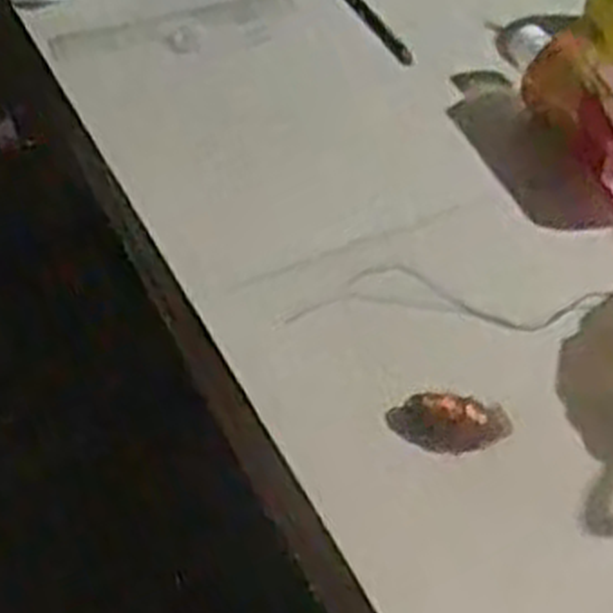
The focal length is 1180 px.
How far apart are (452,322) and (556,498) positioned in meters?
0.132

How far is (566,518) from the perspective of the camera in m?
0.646

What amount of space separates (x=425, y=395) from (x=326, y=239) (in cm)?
14.4

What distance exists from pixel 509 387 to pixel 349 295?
4.75 inches

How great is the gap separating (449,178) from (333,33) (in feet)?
0.641

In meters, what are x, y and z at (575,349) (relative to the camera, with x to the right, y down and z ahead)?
(0.165, 0.027, 0.719)

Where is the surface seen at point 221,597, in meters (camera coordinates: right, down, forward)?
(-0.053, 0.180, 0.731)

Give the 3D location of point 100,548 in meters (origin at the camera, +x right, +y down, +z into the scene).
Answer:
(-0.128, 0.151, 0.737)

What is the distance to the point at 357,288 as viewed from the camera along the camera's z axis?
752 mm

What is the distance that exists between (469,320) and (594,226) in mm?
131

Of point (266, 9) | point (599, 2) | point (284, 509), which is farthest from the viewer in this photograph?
point (266, 9)

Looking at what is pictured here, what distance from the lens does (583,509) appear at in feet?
2.127

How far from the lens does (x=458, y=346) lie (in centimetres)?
72.1

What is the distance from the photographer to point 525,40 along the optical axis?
0.879 m

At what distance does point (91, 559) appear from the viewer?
736 millimetres

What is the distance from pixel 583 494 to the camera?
25.72 inches

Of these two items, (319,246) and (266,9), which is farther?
(266,9)

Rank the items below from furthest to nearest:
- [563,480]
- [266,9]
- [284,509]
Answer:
[266,9] > [284,509] > [563,480]

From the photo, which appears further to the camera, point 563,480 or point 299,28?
point 299,28

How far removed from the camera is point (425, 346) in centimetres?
72.2

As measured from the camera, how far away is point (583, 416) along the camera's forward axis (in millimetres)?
685

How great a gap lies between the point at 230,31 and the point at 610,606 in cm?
55.9

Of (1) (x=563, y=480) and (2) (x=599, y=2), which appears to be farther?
(2) (x=599, y=2)
